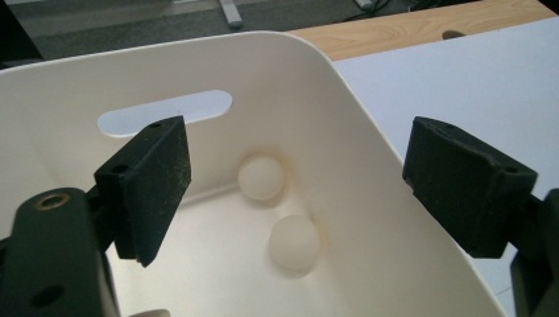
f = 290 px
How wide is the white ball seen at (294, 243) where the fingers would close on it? 42mm
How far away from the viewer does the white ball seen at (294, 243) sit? 238mm
